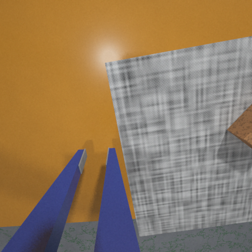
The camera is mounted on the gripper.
What is the direct line distance between the surface at <229, 172> and the surface at <22, 13>? (Unit: mm) Reply in plain English.
Somewhere around 306 mm.
Is the surface at <214, 177> less than 540 mm away from where the picture was taken? Reply YES or NO.
YES.
How far does the surface at <113, 62> lie from the point of view of this shot? (Unit: mm) Reply in plain English.
About 161 mm from the camera.
Is the surface at <9, 151> less than 80 mm away from where the picture was taken? Reply YES or NO.
NO.
For this image, determine the depth of the surface at <22, 13>. (Unit: mm) Reply in plain English.
I'd estimate 144 mm.
Determine whether the surface at <114, 43> or the surface at <233, 173> is closer to the camera. Reply in plain English.
The surface at <114, 43>, it seems.
Determine the distance from the surface at <233, 173> to the surface at <214, 177>. (Unit: mm) Reply in plain English.
Looks like 27 mm.
Please compute the straight-line distance between the surface at <114, 43> and the surface at <9, 151>. (Unit: mm) Reply in plain English.
I'd say 183 mm.
